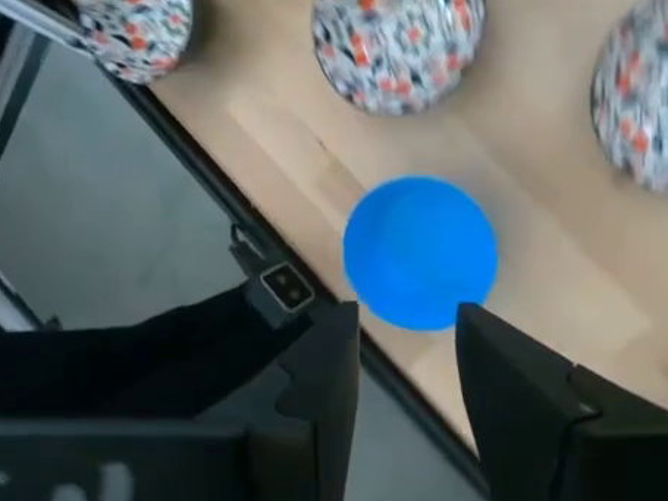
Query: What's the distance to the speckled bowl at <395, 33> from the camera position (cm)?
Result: About 36.5 cm
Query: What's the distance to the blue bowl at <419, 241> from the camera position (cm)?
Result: About 40.1 cm
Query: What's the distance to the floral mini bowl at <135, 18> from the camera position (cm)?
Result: About 43.8 cm
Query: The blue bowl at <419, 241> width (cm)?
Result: About 12.5 cm
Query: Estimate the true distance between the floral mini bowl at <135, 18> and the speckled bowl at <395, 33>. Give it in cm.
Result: About 25.3 cm
